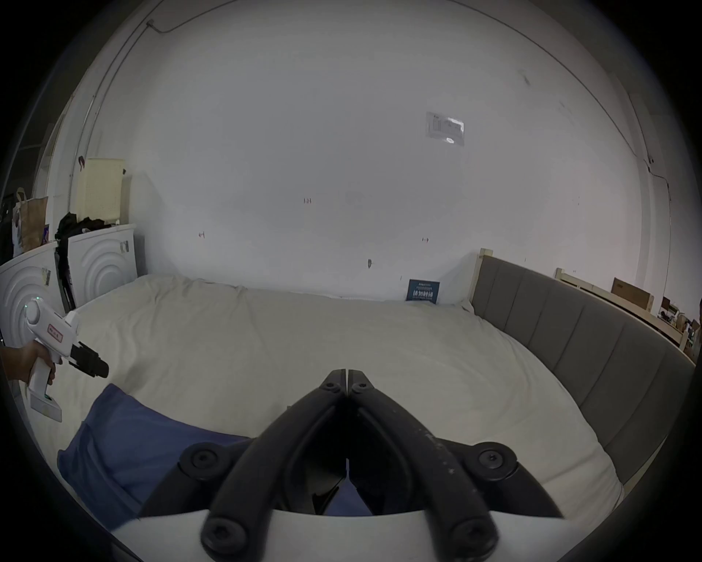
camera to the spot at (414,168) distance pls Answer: 910 millimeters
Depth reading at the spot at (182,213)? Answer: 954 millimeters
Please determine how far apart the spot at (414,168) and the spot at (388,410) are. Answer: 1085 millimeters
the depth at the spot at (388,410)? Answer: 68 millimeters
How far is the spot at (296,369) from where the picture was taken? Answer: 480 millimeters
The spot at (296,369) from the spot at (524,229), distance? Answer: 1426 millimeters
